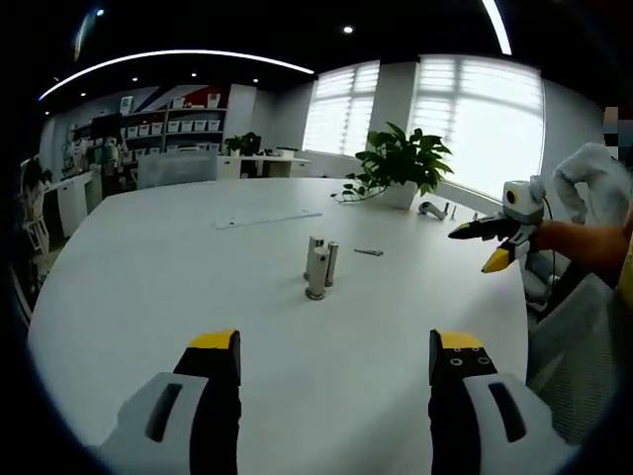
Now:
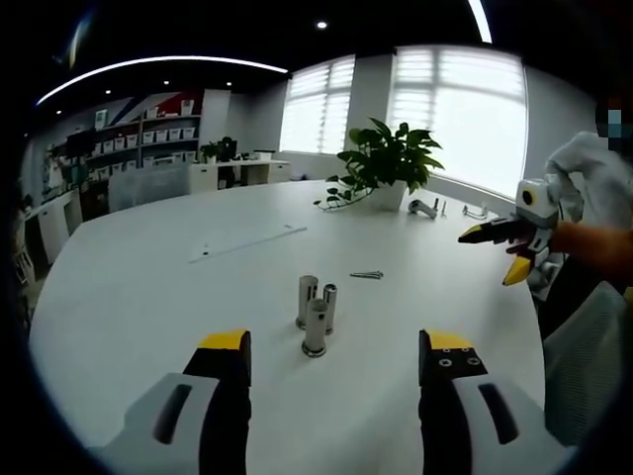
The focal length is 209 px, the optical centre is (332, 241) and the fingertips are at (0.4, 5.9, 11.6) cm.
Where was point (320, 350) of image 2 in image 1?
[321, 295]
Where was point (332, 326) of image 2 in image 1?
[332, 280]
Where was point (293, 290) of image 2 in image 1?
[303, 255]
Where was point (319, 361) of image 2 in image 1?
[318, 303]
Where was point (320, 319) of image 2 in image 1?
[321, 261]
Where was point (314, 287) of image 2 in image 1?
[320, 241]
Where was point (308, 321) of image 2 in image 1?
[311, 268]
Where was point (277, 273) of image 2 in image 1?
[289, 247]
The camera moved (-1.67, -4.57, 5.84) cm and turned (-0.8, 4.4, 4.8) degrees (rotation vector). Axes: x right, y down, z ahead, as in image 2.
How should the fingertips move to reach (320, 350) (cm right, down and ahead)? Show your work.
Same point in image 1: (321, 295)
Lens distortion: too large to triangulate
Depth by eye ≈ 19.4 cm
Right of the camera ≈ -1.2 cm
Down from the camera ≈ 11.3 cm
From the fingertips = (right, down, depth) - fingertips = (-1.2, 11.3, 19.4) - (0.4, 5.9, 11.6) = (-1.6, 5.4, 7.8) cm
Would closing now pinch that exact spot? no
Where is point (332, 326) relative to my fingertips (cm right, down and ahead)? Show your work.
Same point in image 1: (332, 280)
Lens distortion: too large to triangulate
Depth by eye ≈ 22.5 cm
Right of the camera ≈ 0.1 cm
Down from the camera ≈ 9.7 cm
From the fingertips = (right, down, depth) - fingertips = (0.1, 9.7, 22.5) - (0.4, 5.9, 11.6) = (-0.3, 3.8, 10.9) cm
Would closing now pinch that exact spot? no
